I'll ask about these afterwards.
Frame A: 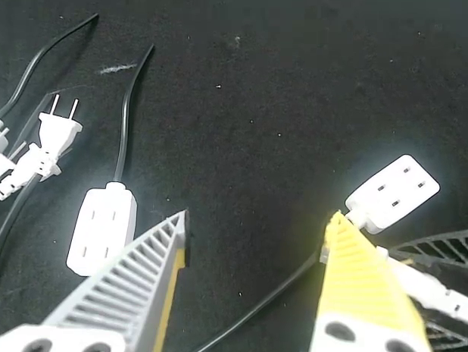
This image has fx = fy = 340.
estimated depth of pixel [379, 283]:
8.7 cm
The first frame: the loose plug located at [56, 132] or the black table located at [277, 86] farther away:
the black table
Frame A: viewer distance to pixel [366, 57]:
29.5 cm
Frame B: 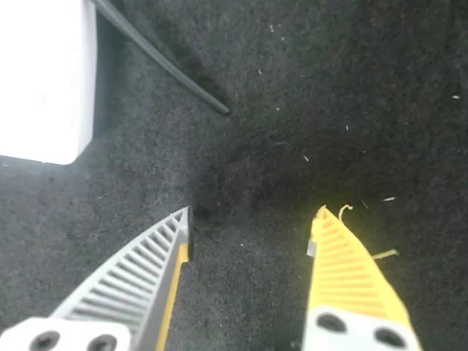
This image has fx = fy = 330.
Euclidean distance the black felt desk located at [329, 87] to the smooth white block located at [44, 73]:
8.9 cm
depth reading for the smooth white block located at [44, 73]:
9.5 cm
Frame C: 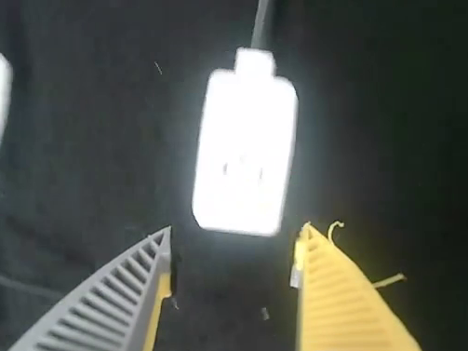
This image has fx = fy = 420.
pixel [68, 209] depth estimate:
16.0 cm
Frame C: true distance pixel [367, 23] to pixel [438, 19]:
2.4 cm
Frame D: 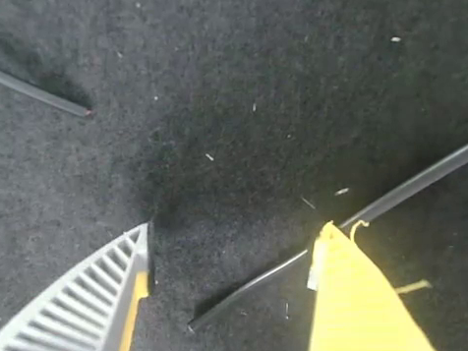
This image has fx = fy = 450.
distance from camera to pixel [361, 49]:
11.7 cm
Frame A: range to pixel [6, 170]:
21.6 cm
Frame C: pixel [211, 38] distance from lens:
14.5 cm
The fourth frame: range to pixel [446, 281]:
14.4 cm
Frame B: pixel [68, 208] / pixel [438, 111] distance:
13.9 cm
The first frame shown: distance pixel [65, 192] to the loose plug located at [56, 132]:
4.0 cm
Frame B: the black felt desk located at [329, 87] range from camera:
11.4 cm
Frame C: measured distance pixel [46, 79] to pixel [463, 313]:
19.2 cm
